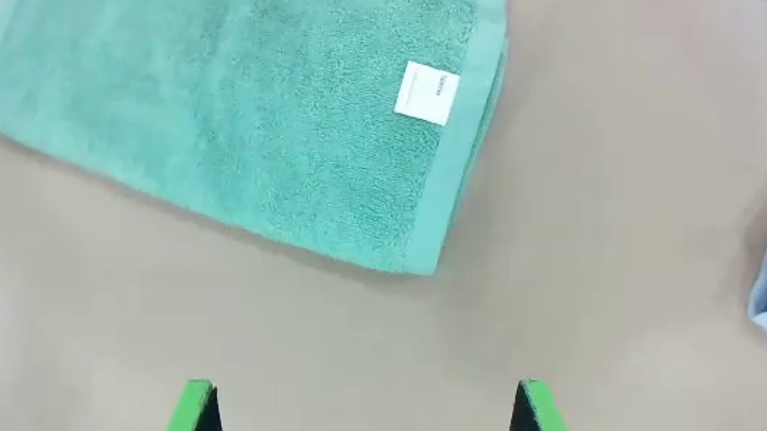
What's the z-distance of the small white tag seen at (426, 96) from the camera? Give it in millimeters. 297 mm.
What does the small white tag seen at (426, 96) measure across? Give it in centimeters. 3.2 cm.
